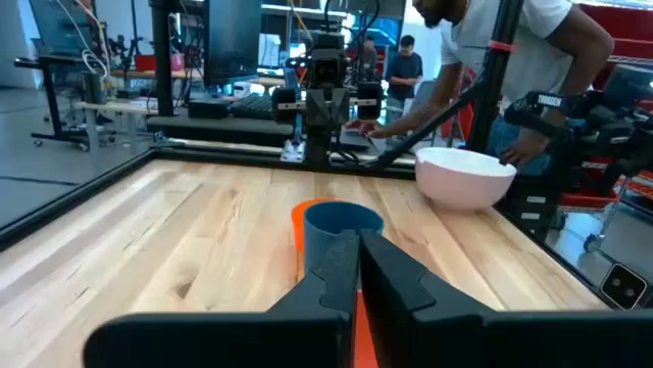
<question>I need the approach-axis distance from the fingertips to the dark blue cup-like bowl at pixel (332,218).
[A] 409mm
[B] 229mm</question>
<answer>[B] 229mm</answer>
<question>Is the gripper pointing at the dark blue cup-like bowl at pixel (332,218) tightly enough, meaning within 48mm?
[A] No
[B] Yes</question>
<answer>[A] No</answer>
